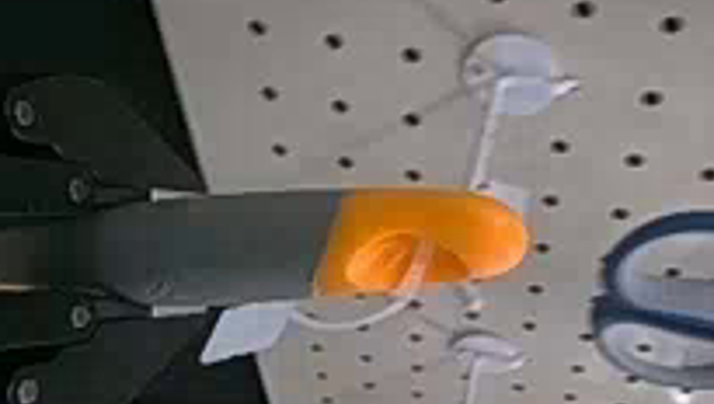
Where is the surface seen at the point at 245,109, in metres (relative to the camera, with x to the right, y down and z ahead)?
(-0.042, -0.037, 0.324)

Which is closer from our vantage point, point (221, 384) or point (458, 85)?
point (458, 85)

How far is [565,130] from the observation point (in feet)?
0.907

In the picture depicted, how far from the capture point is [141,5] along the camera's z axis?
1.064ft

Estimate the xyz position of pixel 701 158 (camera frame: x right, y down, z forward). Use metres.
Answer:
(0.127, -0.017, 0.263)

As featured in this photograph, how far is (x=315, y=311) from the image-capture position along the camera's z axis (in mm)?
410

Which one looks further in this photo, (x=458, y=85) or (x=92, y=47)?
(x=92, y=47)

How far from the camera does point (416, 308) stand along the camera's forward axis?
0.380 m

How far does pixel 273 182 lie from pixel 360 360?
0.434 feet

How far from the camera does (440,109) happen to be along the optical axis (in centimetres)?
29.0

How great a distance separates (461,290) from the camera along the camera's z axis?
36.0cm

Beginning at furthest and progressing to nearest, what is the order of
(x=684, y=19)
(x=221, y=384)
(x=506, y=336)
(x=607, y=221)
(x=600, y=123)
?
(x=221, y=384) → (x=506, y=336) → (x=607, y=221) → (x=600, y=123) → (x=684, y=19)

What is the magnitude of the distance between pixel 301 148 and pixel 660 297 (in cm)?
17.5

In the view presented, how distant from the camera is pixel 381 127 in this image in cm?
30.5

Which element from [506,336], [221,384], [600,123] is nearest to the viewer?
[600,123]

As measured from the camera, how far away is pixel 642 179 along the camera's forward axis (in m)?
0.279

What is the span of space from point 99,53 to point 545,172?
194 millimetres

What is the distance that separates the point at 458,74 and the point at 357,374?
22.3 cm

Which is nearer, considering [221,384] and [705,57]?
[705,57]

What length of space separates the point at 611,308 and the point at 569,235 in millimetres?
111

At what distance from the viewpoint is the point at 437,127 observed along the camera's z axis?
0.295m

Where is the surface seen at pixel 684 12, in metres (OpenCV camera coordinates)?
(0.103, -0.061, 0.230)

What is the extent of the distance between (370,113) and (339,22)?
0.039 metres
